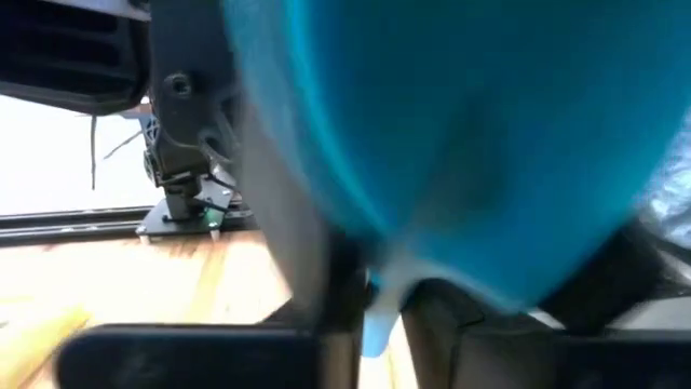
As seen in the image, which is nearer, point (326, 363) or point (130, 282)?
point (326, 363)

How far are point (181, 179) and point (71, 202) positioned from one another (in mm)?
289

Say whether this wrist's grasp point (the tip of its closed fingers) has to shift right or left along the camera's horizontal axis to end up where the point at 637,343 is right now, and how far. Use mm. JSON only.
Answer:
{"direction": "right", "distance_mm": 19}

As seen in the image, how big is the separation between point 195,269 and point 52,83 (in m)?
0.43

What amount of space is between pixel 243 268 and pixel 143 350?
1.552 ft

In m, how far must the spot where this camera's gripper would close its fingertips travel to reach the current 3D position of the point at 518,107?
0.07

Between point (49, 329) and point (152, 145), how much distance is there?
0.24 meters

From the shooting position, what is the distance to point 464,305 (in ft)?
0.21

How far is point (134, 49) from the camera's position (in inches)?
3.87

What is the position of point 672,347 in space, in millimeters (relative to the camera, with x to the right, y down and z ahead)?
(32, 15, 35)

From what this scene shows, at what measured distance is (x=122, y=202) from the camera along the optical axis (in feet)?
2.10

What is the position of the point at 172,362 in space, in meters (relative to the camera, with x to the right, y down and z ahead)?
(-0.018, 0.017, 0.035)

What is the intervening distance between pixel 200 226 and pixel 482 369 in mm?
554

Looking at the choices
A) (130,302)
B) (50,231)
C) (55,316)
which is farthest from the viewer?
(50,231)

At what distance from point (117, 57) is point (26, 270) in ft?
1.84

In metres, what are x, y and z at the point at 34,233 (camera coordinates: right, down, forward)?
(-0.497, 0.057, 0.548)

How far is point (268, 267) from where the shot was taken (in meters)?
0.49

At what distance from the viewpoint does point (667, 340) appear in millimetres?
35

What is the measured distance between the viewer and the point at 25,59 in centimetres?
9.4

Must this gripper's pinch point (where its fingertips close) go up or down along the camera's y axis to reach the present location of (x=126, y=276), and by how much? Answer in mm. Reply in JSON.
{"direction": "down", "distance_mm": 88}

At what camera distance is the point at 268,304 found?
0.42 metres

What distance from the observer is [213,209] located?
576 mm

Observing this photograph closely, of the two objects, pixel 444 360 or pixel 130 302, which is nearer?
pixel 444 360

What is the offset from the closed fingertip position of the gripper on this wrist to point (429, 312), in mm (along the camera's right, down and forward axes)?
(7, 5, -35)

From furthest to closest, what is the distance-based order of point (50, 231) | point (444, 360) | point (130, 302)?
point (50, 231)
point (130, 302)
point (444, 360)

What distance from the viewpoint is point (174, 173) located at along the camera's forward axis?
50.7 centimetres

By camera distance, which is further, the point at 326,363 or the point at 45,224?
the point at 45,224
